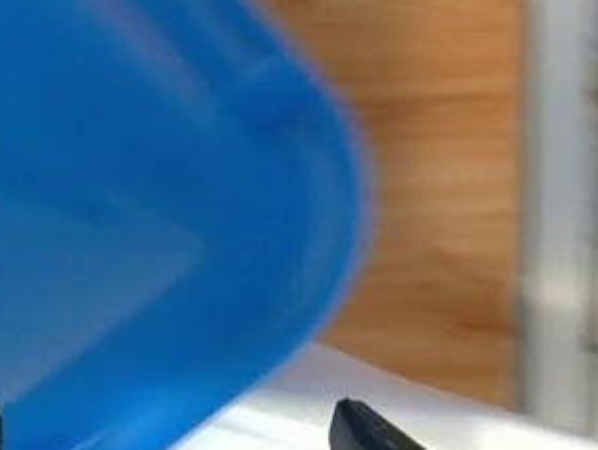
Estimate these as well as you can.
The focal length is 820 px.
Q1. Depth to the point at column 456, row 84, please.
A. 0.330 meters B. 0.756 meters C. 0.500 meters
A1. A.

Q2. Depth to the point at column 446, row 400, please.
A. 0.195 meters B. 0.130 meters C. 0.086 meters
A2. A.

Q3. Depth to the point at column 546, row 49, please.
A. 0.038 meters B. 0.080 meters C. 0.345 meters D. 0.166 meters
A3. C.

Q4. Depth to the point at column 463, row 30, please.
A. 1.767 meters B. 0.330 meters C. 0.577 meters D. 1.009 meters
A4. B.

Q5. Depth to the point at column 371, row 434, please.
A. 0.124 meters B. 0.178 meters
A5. A.

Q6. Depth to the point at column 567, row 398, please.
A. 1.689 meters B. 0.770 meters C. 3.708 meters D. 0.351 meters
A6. D.

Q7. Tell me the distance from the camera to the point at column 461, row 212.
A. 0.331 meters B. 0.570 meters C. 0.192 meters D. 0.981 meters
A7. A.

